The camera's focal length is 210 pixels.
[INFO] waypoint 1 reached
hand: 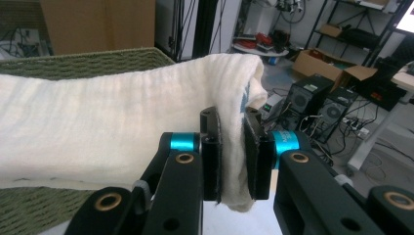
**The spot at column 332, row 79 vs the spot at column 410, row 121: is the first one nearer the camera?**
No

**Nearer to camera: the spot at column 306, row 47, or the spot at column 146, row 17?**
The spot at column 146, row 17

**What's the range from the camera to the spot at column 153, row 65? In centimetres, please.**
50 centimetres

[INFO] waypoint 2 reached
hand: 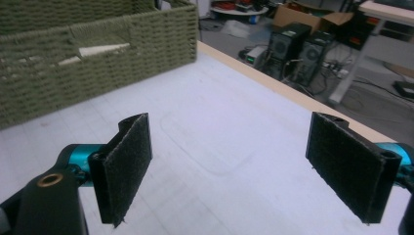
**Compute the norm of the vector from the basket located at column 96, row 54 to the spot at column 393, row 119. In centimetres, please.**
186 centimetres

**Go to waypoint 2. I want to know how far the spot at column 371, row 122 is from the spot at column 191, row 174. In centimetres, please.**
163 centimetres

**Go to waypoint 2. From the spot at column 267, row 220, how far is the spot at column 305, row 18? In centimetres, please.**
255 centimetres

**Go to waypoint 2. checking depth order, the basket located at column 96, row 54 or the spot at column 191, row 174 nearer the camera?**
The spot at column 191, row 174

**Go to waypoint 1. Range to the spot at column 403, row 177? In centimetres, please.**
144 centimetres

